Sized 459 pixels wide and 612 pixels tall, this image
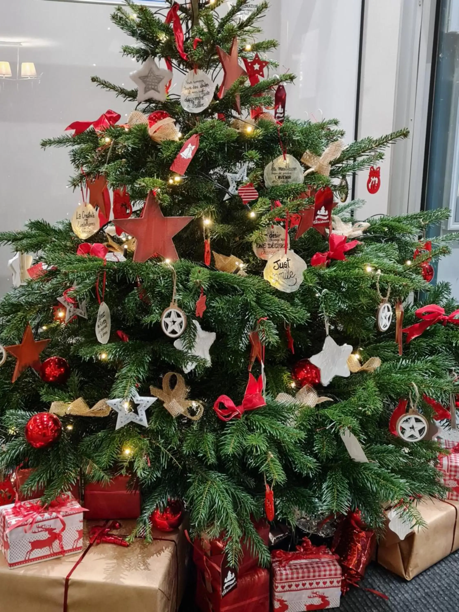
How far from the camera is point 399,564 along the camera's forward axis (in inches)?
45.9

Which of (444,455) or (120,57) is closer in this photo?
(444,455)

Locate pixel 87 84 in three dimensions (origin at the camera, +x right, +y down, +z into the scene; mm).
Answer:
(-521, -812, 1874)

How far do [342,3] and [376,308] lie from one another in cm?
132

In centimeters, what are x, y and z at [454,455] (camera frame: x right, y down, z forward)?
(58, 38, 132)

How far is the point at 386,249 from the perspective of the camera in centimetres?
114

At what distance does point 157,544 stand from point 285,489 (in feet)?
0.83

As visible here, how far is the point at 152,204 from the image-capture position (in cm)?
89

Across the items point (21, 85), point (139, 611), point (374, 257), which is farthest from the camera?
point (21, 85)

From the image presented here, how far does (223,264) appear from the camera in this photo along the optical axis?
1.02m

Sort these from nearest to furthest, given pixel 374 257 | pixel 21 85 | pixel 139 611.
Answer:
pixel 139 611 → pixel 374 257 → pixel 21 85

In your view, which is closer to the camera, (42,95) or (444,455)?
(444,455)

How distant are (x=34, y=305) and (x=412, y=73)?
1329 millimetres

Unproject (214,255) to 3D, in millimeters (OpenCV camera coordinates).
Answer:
(-29, -99, 1006)

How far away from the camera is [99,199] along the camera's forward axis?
1075mm

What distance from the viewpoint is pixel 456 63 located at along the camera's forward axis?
157cm

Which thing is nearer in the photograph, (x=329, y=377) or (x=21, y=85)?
(x=329, y=377)

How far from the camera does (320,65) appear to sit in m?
1.94

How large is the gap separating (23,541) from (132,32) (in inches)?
38.8

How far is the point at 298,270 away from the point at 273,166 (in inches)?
10.0

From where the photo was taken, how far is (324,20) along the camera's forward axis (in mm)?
1896

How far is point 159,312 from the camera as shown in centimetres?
89

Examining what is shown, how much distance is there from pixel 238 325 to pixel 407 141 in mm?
1060
